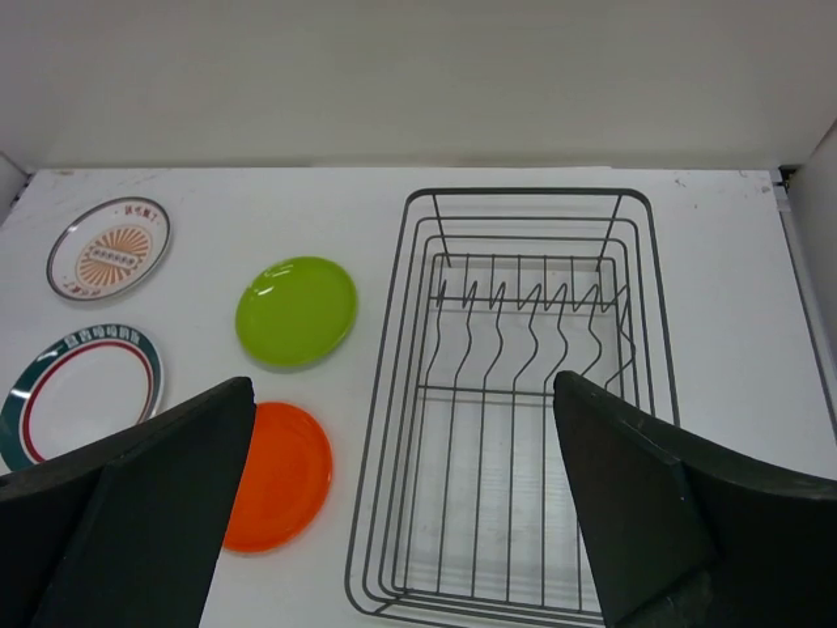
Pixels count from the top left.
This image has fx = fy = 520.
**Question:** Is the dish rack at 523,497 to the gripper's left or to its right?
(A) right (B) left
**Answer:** A

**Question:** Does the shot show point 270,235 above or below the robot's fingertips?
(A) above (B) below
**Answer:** A

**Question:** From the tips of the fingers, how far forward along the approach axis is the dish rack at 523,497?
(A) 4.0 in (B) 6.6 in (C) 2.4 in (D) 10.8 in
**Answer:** A

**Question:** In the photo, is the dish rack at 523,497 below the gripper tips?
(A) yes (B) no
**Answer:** A

